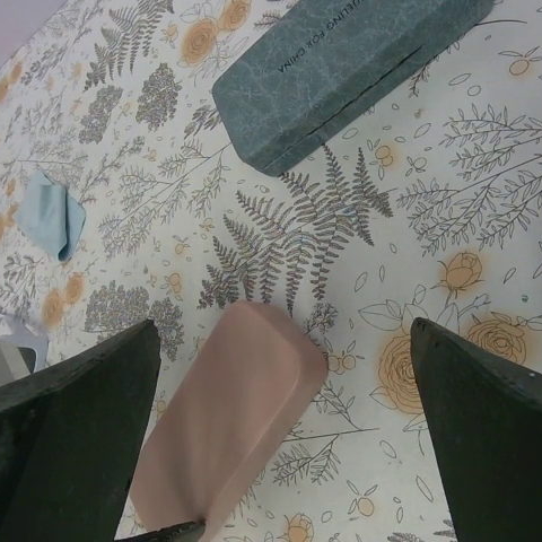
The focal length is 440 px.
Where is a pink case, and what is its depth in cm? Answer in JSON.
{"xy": [256, 373], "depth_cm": 24.8}
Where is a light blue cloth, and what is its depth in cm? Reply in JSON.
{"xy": [51, 219], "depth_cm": 45.2}
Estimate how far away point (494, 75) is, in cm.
22.6
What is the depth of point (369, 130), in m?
0.26
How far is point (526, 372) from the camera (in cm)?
9.6
